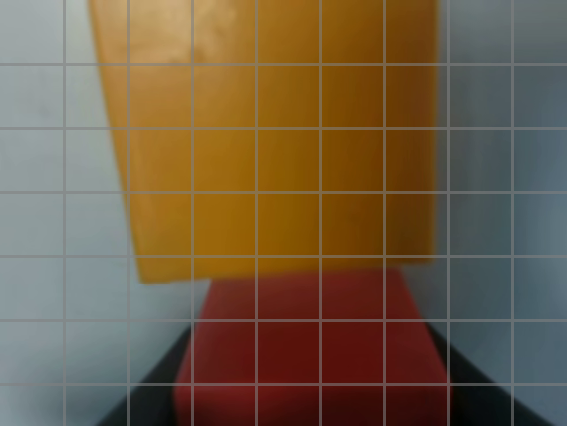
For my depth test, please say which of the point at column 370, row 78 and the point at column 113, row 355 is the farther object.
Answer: point at column 113, row 355
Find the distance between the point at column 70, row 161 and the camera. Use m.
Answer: 0.101
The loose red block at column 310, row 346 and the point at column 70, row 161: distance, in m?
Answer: 0.056
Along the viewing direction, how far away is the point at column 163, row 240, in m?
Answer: 0.073
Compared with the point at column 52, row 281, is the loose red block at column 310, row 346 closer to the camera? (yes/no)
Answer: Yes.
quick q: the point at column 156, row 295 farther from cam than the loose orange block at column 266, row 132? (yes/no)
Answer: Yes.
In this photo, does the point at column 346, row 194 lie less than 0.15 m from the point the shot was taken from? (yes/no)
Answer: Yes.
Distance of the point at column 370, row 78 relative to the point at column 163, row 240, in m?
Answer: 0.035
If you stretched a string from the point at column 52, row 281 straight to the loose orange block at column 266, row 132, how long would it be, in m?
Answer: 0.064
